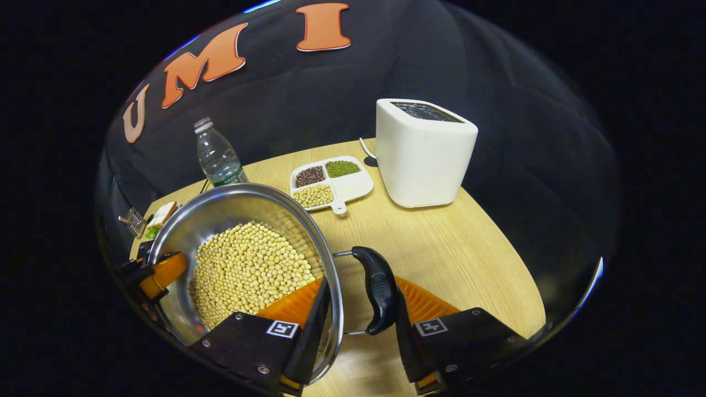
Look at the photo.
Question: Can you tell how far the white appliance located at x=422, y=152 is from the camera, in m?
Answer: It's roughly 0.204 m from the lens.

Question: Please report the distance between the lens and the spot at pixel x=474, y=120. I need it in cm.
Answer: 52.9 cm from the camera.

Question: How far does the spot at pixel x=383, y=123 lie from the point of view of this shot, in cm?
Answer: Looks like 27.4 cm.

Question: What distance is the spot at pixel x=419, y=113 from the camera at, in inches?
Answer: 10.0 in, roughly.

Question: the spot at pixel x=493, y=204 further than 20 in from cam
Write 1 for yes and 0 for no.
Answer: 1

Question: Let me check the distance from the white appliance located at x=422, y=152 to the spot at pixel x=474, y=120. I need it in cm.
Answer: roughly 61.4 cm

